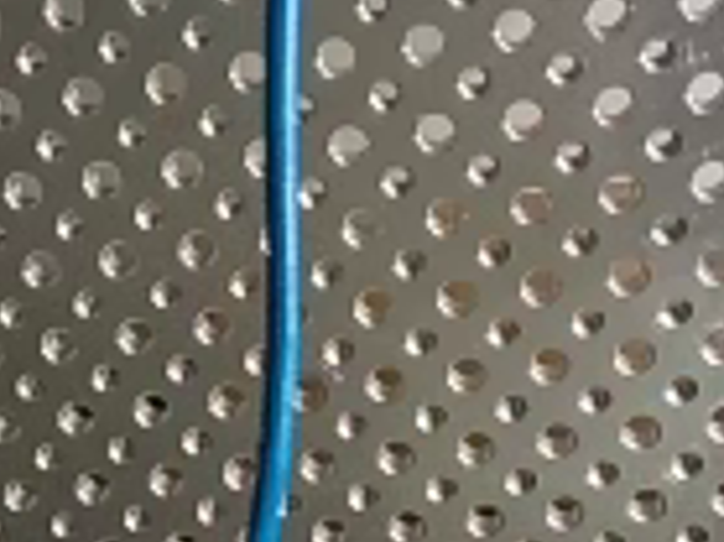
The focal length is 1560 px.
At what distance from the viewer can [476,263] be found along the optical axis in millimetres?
376

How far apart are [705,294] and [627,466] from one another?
4.7 cm

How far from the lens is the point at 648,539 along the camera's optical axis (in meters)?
0.40

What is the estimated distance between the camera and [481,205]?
0.37 meters

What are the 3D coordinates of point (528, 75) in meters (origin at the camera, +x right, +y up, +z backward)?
(0.037, 0.043, -0.362)

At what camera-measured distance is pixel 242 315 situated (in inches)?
15.10

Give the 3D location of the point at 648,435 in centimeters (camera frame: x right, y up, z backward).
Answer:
(7.0, -4.0, -38.7)

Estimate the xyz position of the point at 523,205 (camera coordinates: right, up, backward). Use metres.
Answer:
(0.037, 0.015, -0.371)

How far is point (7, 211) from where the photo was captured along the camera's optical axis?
0.38 metres

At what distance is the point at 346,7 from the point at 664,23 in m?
0.07

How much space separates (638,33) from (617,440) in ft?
0.32

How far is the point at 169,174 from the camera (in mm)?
375

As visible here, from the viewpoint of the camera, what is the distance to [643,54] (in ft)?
1.18

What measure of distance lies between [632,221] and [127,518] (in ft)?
0.49

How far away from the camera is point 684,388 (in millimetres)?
382

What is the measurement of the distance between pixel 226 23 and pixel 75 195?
0.181 ft

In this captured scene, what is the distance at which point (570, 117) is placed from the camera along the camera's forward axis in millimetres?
364
